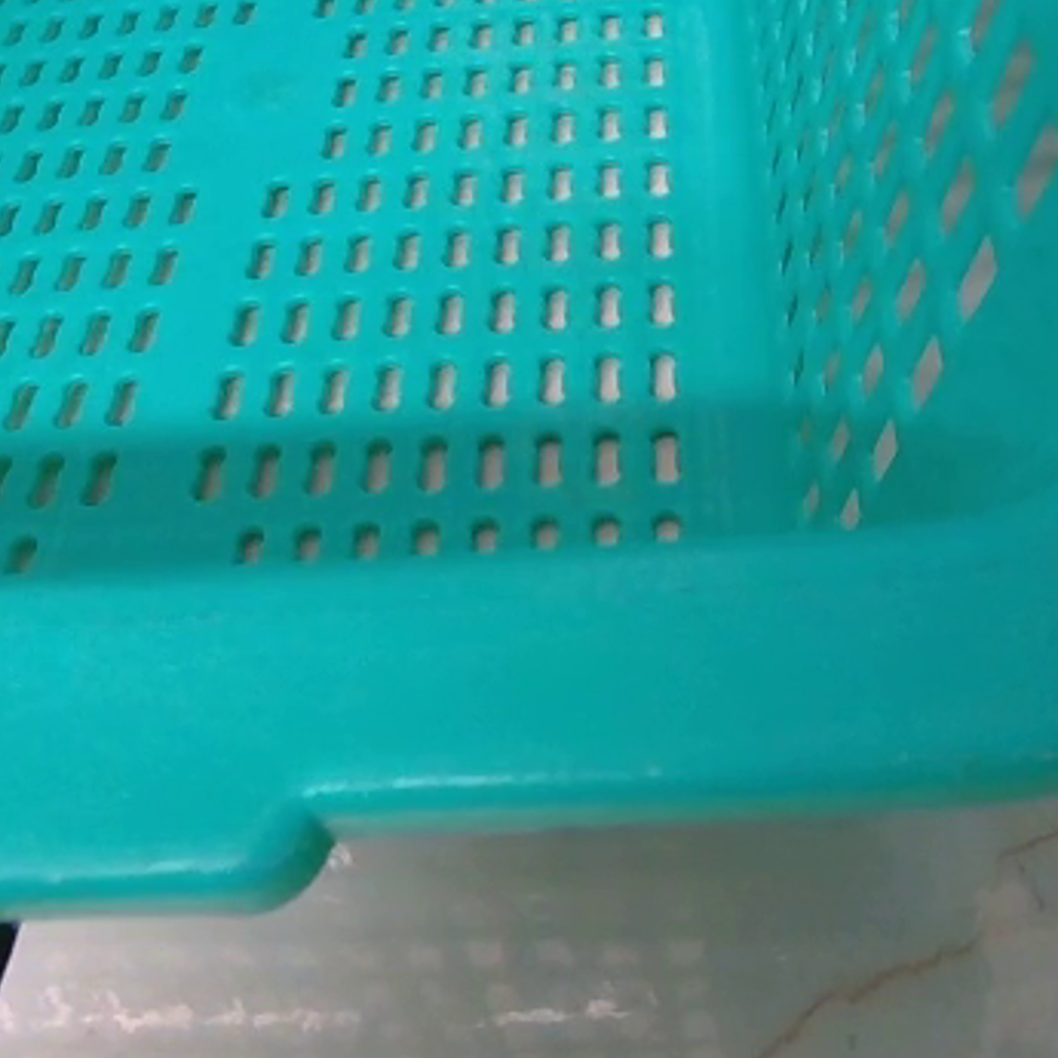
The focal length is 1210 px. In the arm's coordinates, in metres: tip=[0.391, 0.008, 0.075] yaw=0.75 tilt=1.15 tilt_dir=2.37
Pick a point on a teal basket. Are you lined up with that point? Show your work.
Teal basket: pixel (553, 743)
Where the gripper would land if lowered straight down: (624, 789)
Error right in the picture ≈ 0.000 m
Error up in the picture ≈ -0.013 m (measured parallel to the ground, though from here the point appears above the landing spot)
Picture right, in the arm's axes = (cos(yaw), sin(yaw)) = (cos(0.75), sin(0.75)) = (0.732, 0.682)
Picture up, in the arm's axes = (-sin(yaw), cos(yaw)) = (-0.682, 0.732)
Move = error right × picture right + error up × picture up = 0.000 × (0.732, 0.682) + (-0.013) × (-0.682, 0.732) = (0.009, -0.010) m
New position = tip + move = (0.391, 0.008) + (0.009, -0.010) = (0.400, -0.002) m
Length of the move = √(0.009² + (-0.010)²) = 0.013 m
Lined up (within 0.02 m)? 0.013 < 0.02, so yes
